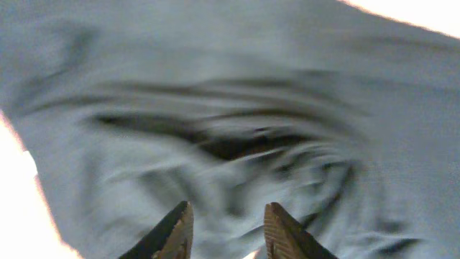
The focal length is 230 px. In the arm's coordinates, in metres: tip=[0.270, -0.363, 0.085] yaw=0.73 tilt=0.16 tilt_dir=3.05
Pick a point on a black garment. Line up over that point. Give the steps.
Black garment: at (231, 105)
Spot straight below the gripper: (241, 136)
Error right in the picture ≈ -0.008 m
Error up in the picture ≈ 0.025 m
Picture right, in the arm's axes = (cos(yaw), sin(yaw)) = (cos(0.73), sin(0.73)) = (0.745, 0.667)
Picture up, in the arm's axes = (-sin(yaw), cos(yaw)) = (-0.667, 0.745)
Move = error right * picture right + error up * picture up = -0.008 * (0.745, 0.667) + 0.025 * (-0.667, 0.745) = (-0.023, 0.013) m
Target = tip + move = (0.270, -0.363) + (-0.023, 0.013) = (0.247, -0.350) m
Distance to move = sqrt((-0.023)^2 + 0.013^2) = 0.026 m
Lined up to begin with (within 0.02 m)? 0.026 >= 0.02, so no
